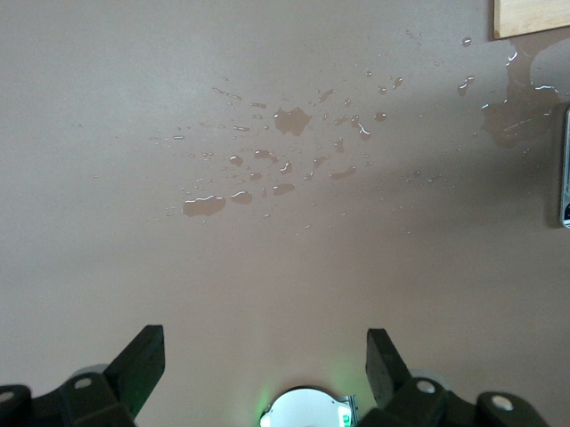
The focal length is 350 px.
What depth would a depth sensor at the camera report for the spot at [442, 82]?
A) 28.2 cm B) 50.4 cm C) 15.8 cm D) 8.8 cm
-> B
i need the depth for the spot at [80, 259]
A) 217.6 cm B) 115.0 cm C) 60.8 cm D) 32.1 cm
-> C
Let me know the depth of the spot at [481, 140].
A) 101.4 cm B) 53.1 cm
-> B
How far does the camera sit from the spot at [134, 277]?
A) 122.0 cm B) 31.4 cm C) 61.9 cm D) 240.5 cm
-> C
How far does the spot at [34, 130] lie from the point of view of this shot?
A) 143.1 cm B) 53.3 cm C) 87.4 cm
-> B
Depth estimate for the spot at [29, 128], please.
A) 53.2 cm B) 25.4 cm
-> A
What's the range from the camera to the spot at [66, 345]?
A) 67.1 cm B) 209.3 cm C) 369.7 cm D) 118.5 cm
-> A
